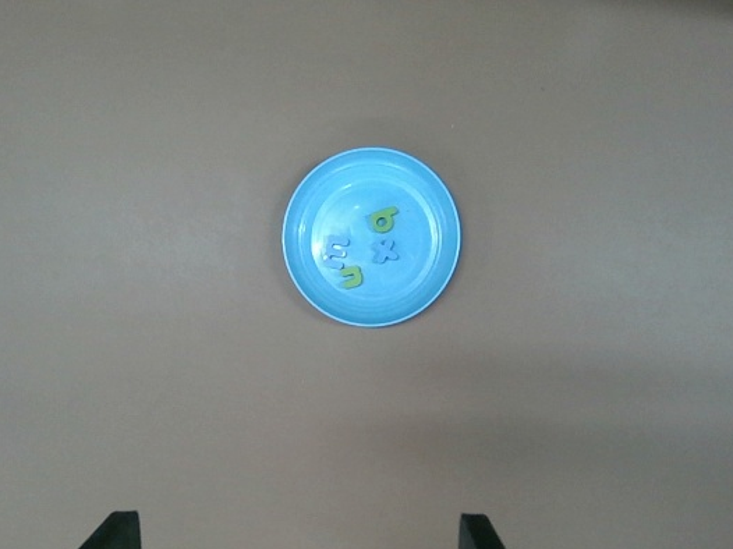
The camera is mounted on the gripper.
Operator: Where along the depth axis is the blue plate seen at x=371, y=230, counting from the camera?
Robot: 62.2 centimetres
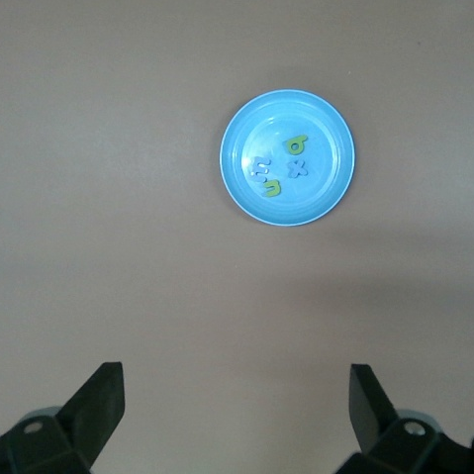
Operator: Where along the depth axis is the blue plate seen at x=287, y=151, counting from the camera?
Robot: 58.3 centimetres
